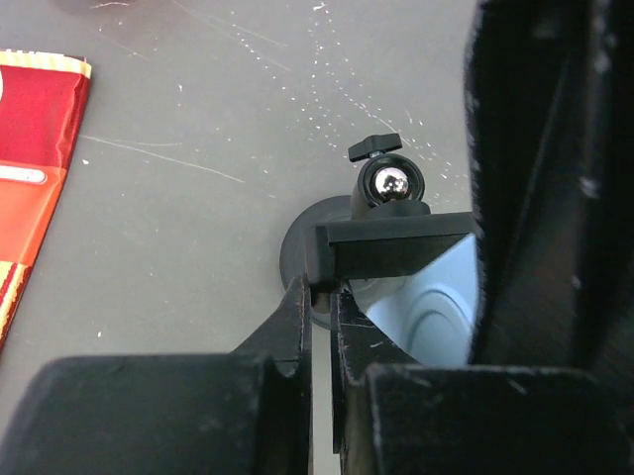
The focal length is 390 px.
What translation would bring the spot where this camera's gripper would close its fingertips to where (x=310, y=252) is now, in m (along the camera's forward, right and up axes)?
(-0.021, -0.005, 0.014)

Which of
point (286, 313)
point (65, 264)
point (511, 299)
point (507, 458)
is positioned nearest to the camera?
point (507, 458)

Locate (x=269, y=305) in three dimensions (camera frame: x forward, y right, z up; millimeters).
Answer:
(319, -43, -55)

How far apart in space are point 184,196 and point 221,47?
0.525 feet

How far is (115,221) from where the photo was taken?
343mm

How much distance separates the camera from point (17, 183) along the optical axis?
348 mm

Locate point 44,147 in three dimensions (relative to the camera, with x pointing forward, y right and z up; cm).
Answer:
(35.3, -25.6, 8.3)

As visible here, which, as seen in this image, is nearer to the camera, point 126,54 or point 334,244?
point 334,244

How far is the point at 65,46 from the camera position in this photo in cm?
39.2

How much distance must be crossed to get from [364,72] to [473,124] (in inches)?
13.35

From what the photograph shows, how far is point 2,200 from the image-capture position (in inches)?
13.57

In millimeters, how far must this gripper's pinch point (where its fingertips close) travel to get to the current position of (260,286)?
183

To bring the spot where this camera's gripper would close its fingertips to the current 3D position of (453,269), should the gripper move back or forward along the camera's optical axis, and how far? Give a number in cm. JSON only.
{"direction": "back", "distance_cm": 4.1}

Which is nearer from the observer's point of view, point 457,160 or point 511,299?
point 511,299

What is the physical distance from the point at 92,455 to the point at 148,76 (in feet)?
1.381

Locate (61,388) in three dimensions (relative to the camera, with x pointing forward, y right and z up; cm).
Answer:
(3.3, -2.2, -1.3)

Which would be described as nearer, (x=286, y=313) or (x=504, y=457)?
(x=504, y=457)

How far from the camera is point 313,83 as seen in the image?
1.212 ft

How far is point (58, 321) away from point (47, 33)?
0.981 ft

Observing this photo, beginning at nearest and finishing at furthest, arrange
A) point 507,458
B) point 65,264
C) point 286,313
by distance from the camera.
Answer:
point 507,458 < point 286,313 < point 65,264

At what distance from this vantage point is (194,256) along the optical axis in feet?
1.089

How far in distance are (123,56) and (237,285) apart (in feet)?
0.868

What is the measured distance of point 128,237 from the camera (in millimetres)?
339

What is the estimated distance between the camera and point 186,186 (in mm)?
348

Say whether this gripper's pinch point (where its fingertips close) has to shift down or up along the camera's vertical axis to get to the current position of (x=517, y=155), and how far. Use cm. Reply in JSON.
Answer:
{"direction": "up", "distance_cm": 3.2}

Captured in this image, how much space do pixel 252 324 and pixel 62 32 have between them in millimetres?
363

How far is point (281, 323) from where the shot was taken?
9.7 centimetres
